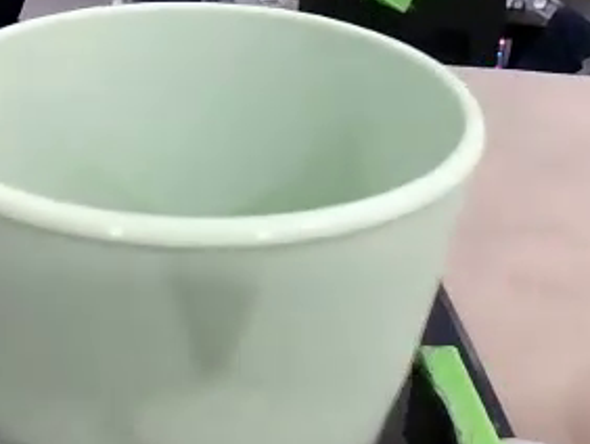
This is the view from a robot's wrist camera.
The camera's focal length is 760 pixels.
Okay, pixel 344,156 versus pixel 442,208: which one's closer to the camera?
1: pixel 442,208 2: pixel 344,156
1: pixel 442,208
Compared to pixel 268,250, how much farther from the lens is pixel 534,361?
1: 149 mm 2: 389 mm 3: 241 mm
3: 241 mm
Judging from the image, how far is pixel 270,409 from pixel 268,250?
25 mm
is pixel 270,409 further away than 70 mm from cam
1: Yes 2: No
1: Yes
